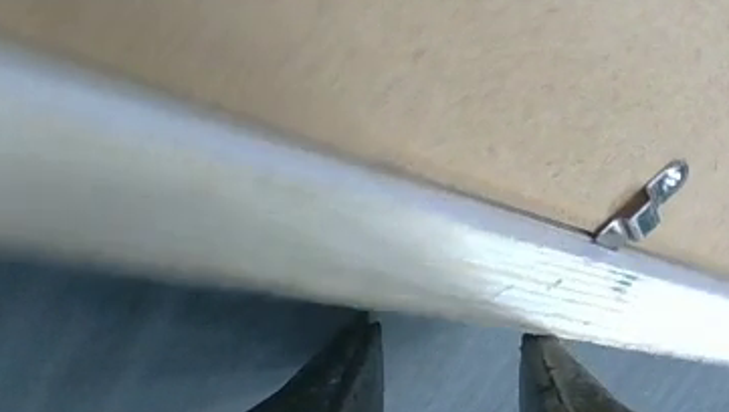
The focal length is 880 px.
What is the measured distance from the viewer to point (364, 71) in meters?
0.118

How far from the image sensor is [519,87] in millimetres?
133

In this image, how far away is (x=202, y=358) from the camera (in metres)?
0.134

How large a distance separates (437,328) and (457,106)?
47 mm

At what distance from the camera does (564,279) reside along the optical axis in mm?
161

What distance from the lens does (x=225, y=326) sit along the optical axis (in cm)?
13.3

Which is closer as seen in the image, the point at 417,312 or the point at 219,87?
the point at 219,87

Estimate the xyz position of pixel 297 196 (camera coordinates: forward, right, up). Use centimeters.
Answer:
(11.9, -0.9, 0.1)

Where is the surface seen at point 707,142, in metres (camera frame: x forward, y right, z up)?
(0.165, 0.067, 0.013)

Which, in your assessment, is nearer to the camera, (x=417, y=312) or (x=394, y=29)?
(x=394, y=29)

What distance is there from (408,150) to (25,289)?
0.179 ft

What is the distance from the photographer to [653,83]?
0.147 m

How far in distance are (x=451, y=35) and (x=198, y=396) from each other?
2.66 inches

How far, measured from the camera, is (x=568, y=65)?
135 millimetres

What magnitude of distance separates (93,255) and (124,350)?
0.021 m

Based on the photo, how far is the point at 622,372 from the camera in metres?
0.204

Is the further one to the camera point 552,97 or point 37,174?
point 552,97

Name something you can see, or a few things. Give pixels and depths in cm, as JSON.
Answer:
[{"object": "small metal clip", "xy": [641, 207], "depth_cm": 16.6}]
